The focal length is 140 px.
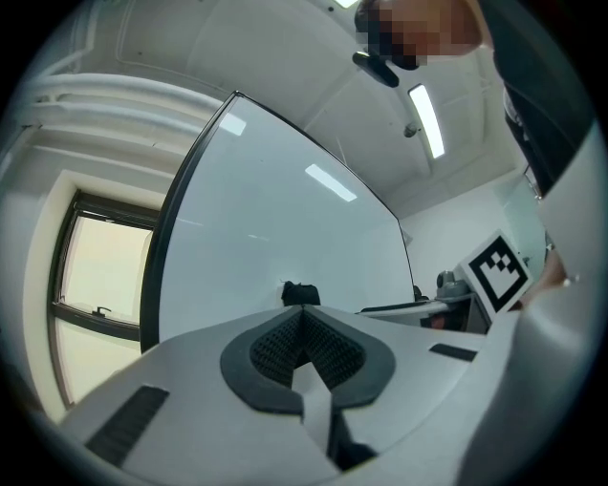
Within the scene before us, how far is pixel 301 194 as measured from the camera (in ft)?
0.95

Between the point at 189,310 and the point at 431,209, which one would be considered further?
the point at 431,209

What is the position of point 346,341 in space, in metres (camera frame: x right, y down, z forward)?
(0.022, 0.052, 0.066)

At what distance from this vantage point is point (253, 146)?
0.24 m

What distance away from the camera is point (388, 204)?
10.465 feet

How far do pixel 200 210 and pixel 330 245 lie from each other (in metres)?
0.24

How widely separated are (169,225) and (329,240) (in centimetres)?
27.4

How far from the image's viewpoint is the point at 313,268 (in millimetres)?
251

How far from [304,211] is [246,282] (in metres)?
0.17

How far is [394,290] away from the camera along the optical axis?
524mm

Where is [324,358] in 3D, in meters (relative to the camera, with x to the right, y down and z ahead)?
(0.013, 0.071, 0.075)

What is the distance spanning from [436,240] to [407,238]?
60.6cm

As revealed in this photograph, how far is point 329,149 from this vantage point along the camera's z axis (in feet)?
6.91

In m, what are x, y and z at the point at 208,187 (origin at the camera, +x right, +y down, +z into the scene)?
(-0.126, -0.073, 0.163)

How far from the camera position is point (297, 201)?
0.898 feet

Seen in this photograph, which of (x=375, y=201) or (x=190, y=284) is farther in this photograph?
(x=375, y=201)

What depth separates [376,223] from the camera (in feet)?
1.89

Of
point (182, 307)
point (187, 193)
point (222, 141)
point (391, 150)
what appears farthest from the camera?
point (391, 150)

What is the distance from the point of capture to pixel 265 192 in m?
0.23

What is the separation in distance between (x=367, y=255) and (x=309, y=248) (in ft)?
0.82

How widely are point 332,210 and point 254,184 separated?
0.669 feet

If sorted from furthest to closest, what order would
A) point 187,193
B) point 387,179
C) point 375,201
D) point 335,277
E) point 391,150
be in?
1. point 387,179
2. point 391,150
3. point 375,201
4. point 335,277
5. point 187,193

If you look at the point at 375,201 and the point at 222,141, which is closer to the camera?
the point at 222,141
